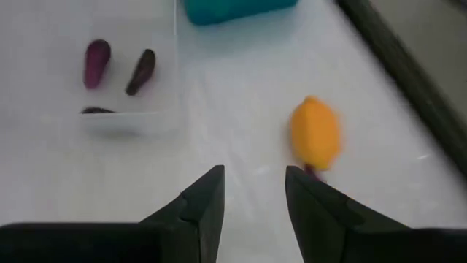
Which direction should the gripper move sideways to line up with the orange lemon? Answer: right
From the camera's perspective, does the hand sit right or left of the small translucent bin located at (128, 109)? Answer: right
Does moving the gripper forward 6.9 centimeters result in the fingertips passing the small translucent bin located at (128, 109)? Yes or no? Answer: no
